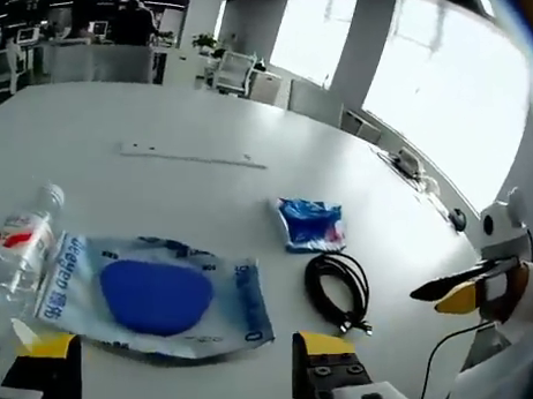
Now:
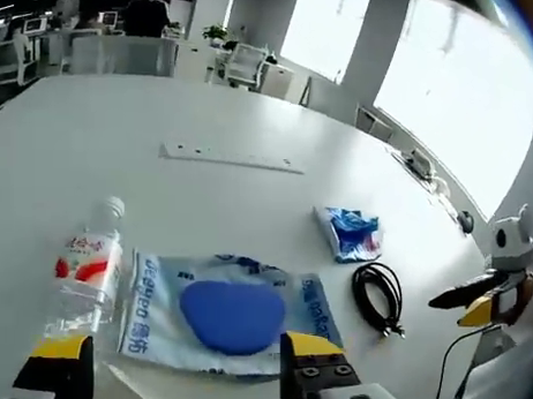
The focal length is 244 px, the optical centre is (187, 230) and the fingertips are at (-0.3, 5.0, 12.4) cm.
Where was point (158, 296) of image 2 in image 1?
[80, 271]
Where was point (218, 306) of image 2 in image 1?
[138, 285]
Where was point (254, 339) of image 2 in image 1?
[173, 321]
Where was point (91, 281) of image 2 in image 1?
[15, 249]
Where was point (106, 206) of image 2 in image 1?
[45, 192]
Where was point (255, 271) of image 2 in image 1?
[183, 255]
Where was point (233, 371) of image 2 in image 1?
[138, 348]
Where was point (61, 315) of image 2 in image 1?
out of view
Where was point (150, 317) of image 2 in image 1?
[69, 288]
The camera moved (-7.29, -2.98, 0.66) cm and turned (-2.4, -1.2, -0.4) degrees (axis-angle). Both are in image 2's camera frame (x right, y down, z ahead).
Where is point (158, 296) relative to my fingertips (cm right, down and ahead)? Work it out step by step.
Match in image 1: (80, 271)
Lens distortion: too large to triangulate
Estimated depth ≈ 21.4 cm
Right of the camera ≈ -2.6 cm
Down from the camera ≈ 6.0 cm
From the fingertips = (right, down, depth) - fingertips = (-2.6, 6.0, 21.4) - (-0.3, 5.0, 12.4) = (-2.3, 1.0, 9.0) cm
Between the fingers? no
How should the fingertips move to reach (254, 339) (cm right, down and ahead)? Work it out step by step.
Match in image 1: (173, 321)
Lens distortion: too large to triangulate
Estimated depth ≈ 20.3 cm
Right of the camera ≈ 6.2 cm
Down from the camera ≈ 10.1 cm
From the fingertips = (right, down, depth) - fingertips = (6.2, 10.1, 20.3) - (-0.3, 5.0, 12.4) = (6.5, 5.1, 7.9) cm
Between the fingers? no
